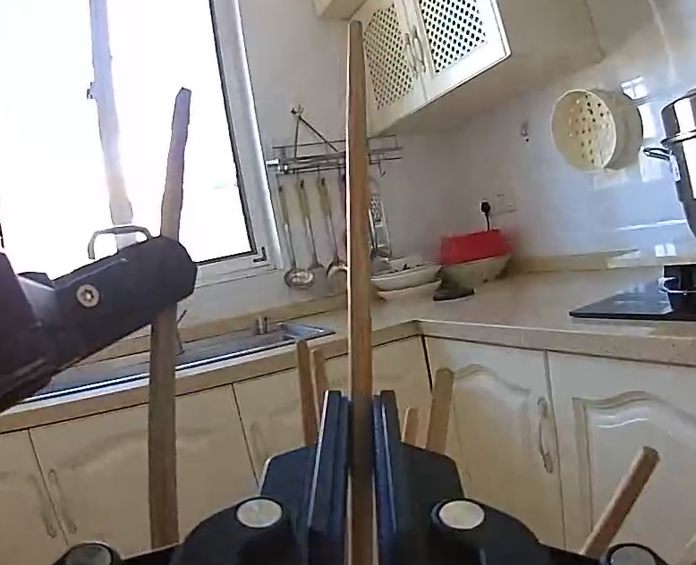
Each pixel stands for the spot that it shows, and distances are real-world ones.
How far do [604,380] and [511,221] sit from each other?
1076 mm

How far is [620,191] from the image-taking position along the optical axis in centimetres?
129.7

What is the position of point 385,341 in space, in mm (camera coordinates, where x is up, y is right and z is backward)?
(-127, 81, -1198)

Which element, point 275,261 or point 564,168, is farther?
point 275,261

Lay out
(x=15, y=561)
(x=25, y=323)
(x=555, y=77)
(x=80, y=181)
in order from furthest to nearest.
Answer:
1. (x=80, y=181)
2. (x=555, y=77)
3. (x=15, y=561)
4. (x=25, y=323)

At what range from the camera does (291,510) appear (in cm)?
8.5

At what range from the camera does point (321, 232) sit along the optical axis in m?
1.753

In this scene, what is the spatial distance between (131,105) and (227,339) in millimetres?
829

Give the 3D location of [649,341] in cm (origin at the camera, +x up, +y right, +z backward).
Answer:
(-8.0, 39.2, -64.2)

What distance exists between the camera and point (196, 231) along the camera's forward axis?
67.90 inches

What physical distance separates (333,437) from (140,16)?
6.409 feet

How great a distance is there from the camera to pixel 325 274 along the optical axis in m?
1.733

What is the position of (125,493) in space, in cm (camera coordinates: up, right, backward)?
(-41.8, -44.1, -97.4)

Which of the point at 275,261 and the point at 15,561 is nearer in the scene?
the point at 15,561

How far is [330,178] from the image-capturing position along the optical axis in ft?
5.777

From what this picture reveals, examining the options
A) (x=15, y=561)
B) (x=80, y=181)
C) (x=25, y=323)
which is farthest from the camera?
(x=80, y=181)

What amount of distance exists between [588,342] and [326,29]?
1467mm

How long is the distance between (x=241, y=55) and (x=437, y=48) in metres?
0.678

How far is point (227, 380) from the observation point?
1067 millimetres

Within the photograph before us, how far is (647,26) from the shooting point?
1074 millimetres

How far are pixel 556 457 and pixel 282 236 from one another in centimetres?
110.8

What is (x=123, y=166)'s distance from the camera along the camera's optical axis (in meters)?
1.619

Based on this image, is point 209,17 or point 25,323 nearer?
point 25,323
